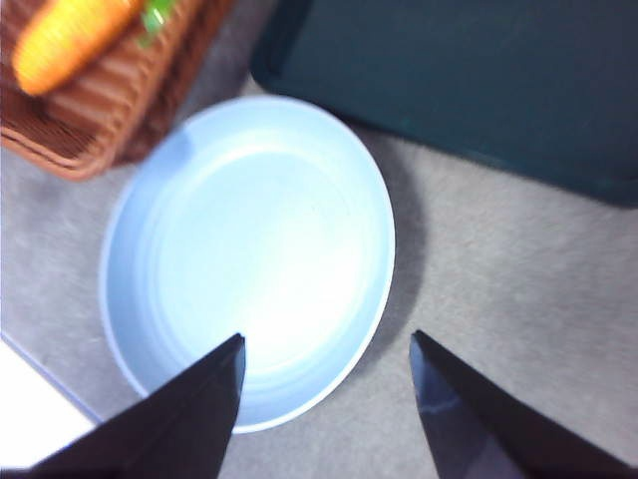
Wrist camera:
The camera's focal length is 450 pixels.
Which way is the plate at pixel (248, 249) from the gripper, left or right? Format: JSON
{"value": "left"}

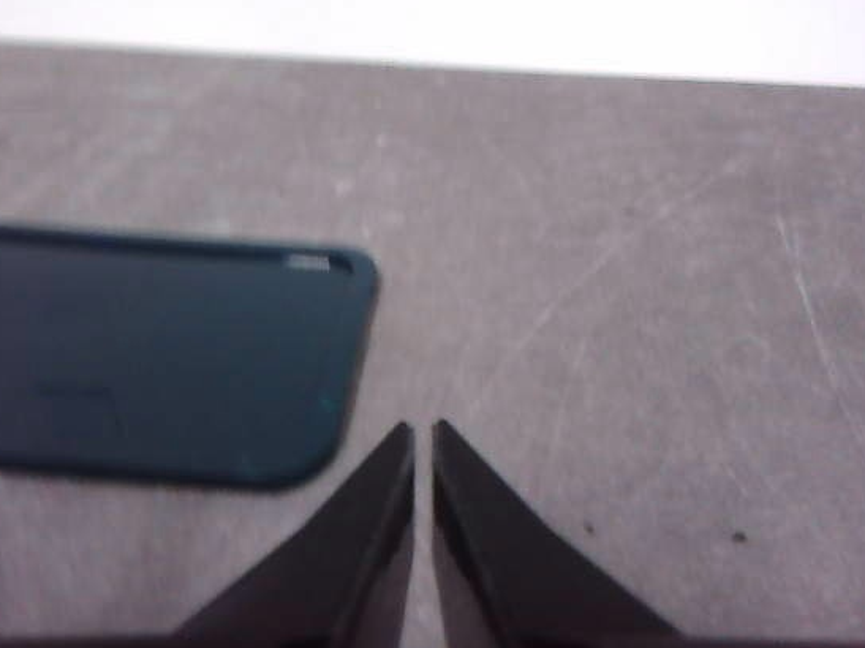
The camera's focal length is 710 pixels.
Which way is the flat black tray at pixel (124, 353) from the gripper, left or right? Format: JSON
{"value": "left"}

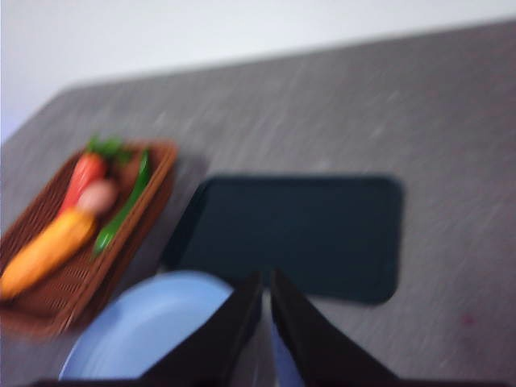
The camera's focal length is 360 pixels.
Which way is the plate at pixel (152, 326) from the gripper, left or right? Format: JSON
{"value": "left"}

